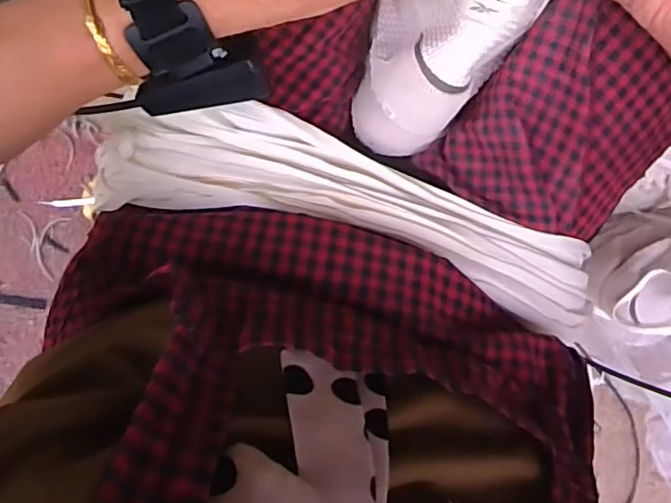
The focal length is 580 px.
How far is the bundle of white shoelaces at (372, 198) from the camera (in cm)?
36.7
